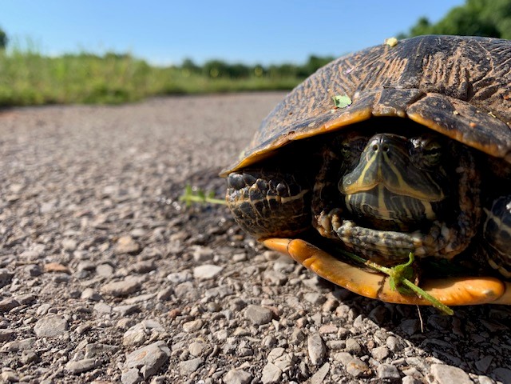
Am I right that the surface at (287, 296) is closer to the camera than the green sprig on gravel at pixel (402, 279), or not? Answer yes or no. no
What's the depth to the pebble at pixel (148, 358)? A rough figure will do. 16 centimetres
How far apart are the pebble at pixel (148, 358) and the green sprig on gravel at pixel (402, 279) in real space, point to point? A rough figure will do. 8 centimetres
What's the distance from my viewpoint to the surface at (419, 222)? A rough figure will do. 17 centimetres
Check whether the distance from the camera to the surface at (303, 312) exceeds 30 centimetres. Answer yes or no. no
